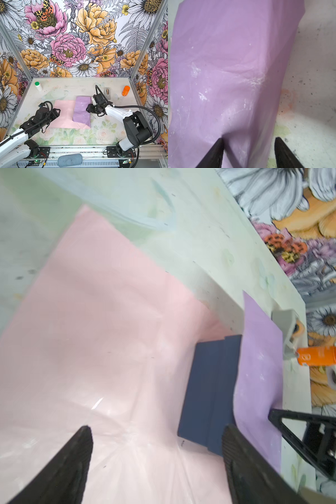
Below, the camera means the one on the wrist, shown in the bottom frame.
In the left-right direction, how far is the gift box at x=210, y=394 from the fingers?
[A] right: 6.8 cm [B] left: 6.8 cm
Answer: A
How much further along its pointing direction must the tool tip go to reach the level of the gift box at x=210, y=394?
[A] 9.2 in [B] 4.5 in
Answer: B
